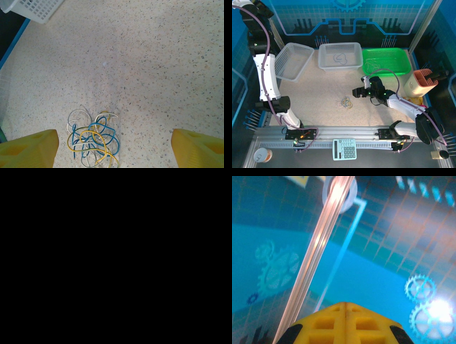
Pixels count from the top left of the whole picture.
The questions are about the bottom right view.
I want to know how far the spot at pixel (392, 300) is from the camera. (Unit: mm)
413 millimetres
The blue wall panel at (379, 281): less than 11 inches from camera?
nope
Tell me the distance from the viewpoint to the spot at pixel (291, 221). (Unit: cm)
31.0 centimetres
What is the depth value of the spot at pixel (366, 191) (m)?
0.396 metres
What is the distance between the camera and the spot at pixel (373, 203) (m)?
0.396 metres
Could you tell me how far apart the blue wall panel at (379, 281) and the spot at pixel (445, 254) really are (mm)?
187 millimetres
